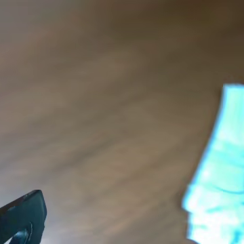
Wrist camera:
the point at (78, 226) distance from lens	27 cm
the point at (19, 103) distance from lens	37 cm
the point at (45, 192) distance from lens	30 cm
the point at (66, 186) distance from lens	30 cm
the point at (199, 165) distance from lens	27 cm
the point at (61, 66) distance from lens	39 cm
